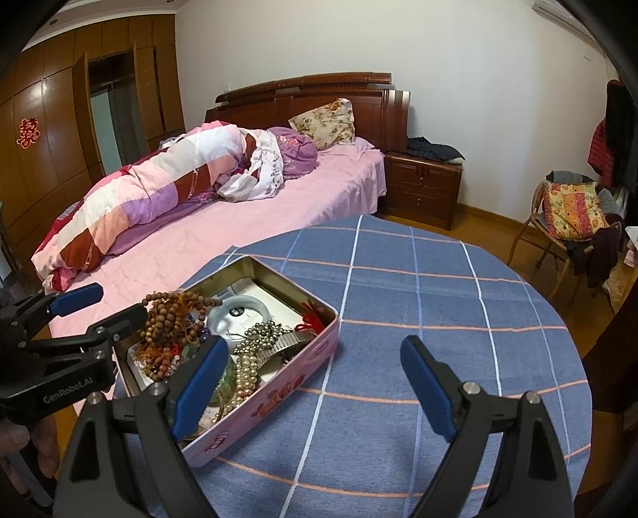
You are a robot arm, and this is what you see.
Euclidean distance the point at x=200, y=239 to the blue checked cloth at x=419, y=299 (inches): 26.4
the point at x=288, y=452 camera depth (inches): 6.4
